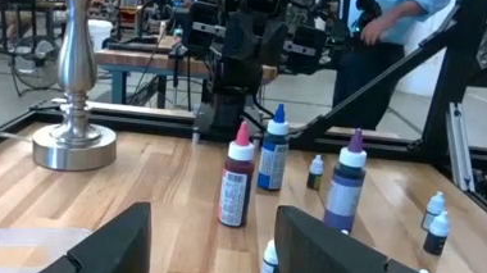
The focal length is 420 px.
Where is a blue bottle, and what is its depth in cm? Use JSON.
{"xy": [276, 139], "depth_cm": 55.8}
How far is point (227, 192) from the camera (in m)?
0.475
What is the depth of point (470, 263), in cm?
45.4
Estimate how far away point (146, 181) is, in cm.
59.3
